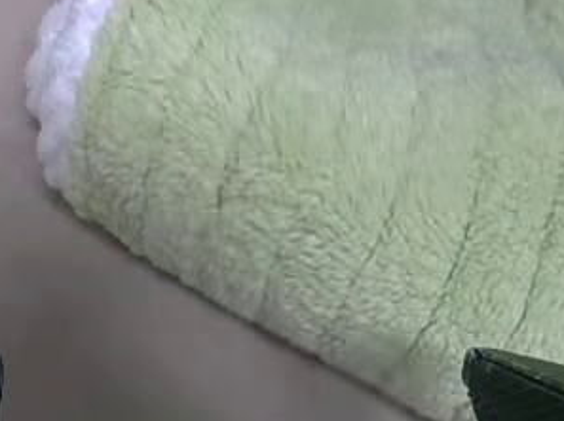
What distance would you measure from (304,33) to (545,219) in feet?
0.17

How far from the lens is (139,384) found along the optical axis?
0.13 m

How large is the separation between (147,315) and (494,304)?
0.199 ft

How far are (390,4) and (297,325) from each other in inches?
2.86

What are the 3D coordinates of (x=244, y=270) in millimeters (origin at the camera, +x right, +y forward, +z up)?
(-7, 132, -11)

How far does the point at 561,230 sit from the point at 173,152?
0.219 ft

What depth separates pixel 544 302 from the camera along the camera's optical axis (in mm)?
131

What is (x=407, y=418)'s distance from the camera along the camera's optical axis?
141mm

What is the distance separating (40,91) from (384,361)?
7.9 cm

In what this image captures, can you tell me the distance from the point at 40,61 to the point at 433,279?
81 mm

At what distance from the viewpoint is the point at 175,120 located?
121 mm

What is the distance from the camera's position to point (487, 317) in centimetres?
12.9

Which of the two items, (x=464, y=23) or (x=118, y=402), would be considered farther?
(x=464, y=23)

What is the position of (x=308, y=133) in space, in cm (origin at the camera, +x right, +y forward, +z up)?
(0.4, 12.8, 1.2)

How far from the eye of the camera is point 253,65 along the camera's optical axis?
13.1 centimetres

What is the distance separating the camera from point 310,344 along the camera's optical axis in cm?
13.7

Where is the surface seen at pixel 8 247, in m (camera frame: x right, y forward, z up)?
(-0.053, 0.139, -0.007)

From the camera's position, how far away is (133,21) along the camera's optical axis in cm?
12.3

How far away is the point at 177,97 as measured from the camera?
0.402 feet
